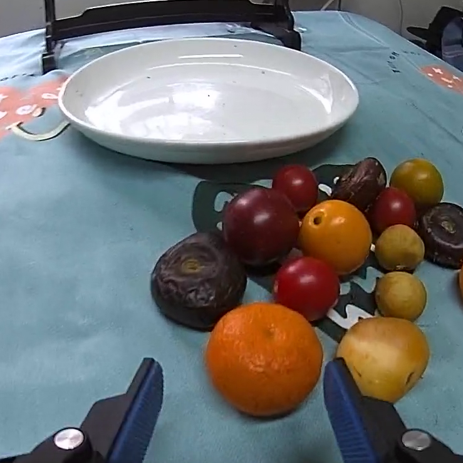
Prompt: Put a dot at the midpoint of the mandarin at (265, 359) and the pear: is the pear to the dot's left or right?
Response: Right

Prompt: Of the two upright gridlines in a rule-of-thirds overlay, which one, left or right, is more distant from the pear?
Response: Left

